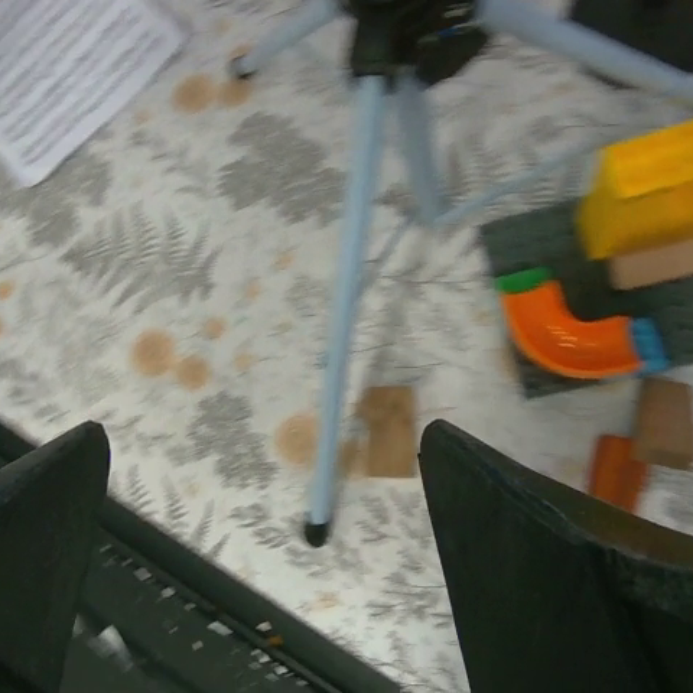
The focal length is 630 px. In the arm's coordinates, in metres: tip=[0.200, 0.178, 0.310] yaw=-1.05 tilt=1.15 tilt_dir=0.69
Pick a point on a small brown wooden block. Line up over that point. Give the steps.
Small brown wooden block: at (663, 441)
Spot straight below the gripper: (422, 481)
Error right in the image: about 0.139 m
Error up in the image: about 0.018 m
Image right, in the arm's axes = (cos(yaw), sin(yaw)) = (cos(-1.05), sin(-1.05)) = (0.498, -0.867)
Image up, in the arm's axes = (-sin(yaw), cos(yaw)) = (0.867, 0.498)
Move = error right * image right + error up * image up = 0.139 * (0.498, -0.867) + 0.018 * (0.867, 0.498) = (0.085, -0.112) m
Target = tip + move = (0.200, 0.178) + (0.085, -0.112) = (0.285, 0.066) m
Distance to move = sqrt(0.085^2 + (-0.112)^2) = 0.141 m
Already lined up (within 0.02 m)? 0.141 >= 0.02, so no
